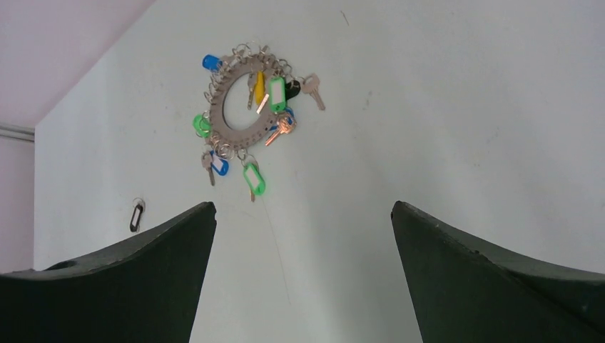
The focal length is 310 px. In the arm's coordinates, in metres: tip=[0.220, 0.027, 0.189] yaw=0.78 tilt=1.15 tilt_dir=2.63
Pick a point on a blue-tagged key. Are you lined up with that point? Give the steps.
Blue-tagged key: pixel (219, 163)
Spot straight below the gripper: (403, 218)
Gap right in the picture: about -0.254 m
Gap up in the picture: about 0.082 m
Picture right, in the arm's axes = (cos(yaw), sin(yaw)) = (cos(0.78), sin(0.78)) = (0.711, 0.703)
Picture up, in the arm's axes = (-sin(yaw), cos(yaw)) = (-0.703, 0.711)
Move = gap right * picture right + gap up * picture up = -0.254 * (0.711, 0.703) + 0.082 * (-0.703, 0.711) = (-0.238, -0.120) m
Target = tip + move = (0.220, 0.027) + (-0.238, -0.120) = (-0.018, -0.093) m
Length of the move = sqrt((-0.238)^2 + (-0.120)^2) = 0.267 m
Lined up (within 0.02 m)? 0.267 >= 0.02, so no
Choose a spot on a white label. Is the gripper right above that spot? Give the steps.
White label: pixel (250, 174)
Spot straight below the gripper: (403, 218)
Gap right in the picture: about -0.194 m
Gap up in the picture: about 0.061 m
Picture right, in the arm's axes = (cos(yaw), sin(yaw)) = (cos(0.78), sin(0.78)) = (0.711, 0.703)
Picture up, in the arm's axes = (-sin(yaw), cos(yaw)) = (-0.703, 0.711)
Move = gap right * picture right + gap up * picture up = -0.194 * (0.711, 0.703) + 0.061 * (-0.703, 0.711) = (-0.181, -0.093) m
Target = tip + move = (0.220, 0.027) + (-0.181, -0.093) = (0.039, -0.066) m
Length of the move = sqrt((-0.181)^2 + (-0.093)^2) = 0.203 m
Lined up (within 0.02 m)? 0.203 >= 0.02, so no
